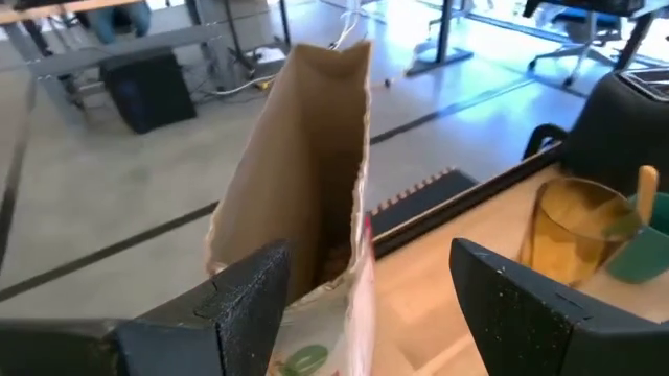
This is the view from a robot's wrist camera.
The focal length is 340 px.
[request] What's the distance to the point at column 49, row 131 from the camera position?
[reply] 2.61 metres
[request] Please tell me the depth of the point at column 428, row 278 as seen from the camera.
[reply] 0.46 metres
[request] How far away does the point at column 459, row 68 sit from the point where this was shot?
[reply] 2.92 metres
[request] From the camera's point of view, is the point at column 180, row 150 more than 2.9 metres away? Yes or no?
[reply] no
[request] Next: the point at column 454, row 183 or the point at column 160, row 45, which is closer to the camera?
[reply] the point at column 454, row 183
